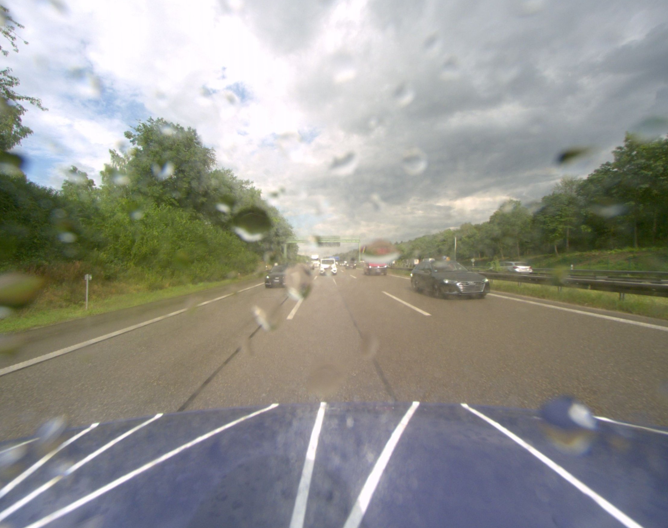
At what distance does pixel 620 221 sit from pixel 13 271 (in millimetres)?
85038

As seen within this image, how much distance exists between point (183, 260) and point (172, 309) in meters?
13.8

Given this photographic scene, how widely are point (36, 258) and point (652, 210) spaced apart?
6689 centimetres

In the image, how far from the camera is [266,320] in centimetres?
779

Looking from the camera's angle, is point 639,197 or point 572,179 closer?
point 639,197

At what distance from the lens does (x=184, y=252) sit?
71.3ft

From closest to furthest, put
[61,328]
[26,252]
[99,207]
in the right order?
[61,328] < [26,252] < [99,207]

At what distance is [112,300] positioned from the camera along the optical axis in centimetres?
1311

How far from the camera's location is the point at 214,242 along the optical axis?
1084 inches

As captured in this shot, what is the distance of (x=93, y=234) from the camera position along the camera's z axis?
14.8 m

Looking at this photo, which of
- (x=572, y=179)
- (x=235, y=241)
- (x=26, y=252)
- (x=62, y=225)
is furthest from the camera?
(x=572, y=179)

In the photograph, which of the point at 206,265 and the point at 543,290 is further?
the point at 206,265

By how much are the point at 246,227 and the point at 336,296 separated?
3531 cm

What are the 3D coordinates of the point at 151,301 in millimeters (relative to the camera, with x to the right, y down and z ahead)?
(-8922, 1834, 12979)

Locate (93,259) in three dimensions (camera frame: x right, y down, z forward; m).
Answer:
(-12.88, -0.24, 14.11)

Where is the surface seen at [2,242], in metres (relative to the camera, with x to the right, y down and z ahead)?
(-14.03, -0.92, 11.02)

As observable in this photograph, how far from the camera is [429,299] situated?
11055mm

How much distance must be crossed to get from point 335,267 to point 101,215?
22.0 m

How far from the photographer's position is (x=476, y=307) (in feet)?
30.4

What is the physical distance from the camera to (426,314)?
830cm

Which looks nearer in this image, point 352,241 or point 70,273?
point 70,273

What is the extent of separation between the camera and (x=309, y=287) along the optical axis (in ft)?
59.2

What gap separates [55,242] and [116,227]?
401cm
